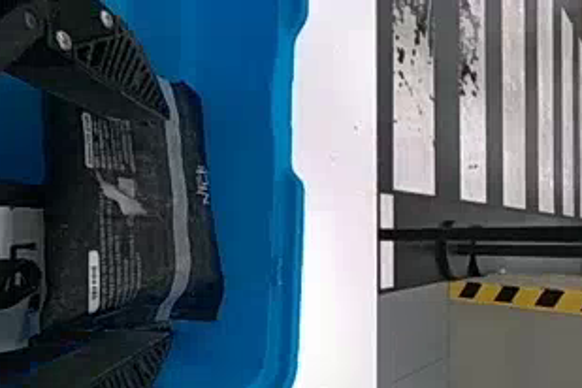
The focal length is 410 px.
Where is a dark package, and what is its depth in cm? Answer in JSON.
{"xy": [132, 260], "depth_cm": 17.1}
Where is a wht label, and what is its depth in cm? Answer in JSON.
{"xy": [93, 258], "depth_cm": 15.7}
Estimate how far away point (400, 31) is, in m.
1.904
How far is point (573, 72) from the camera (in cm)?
466.0
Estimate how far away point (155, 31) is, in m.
0.233
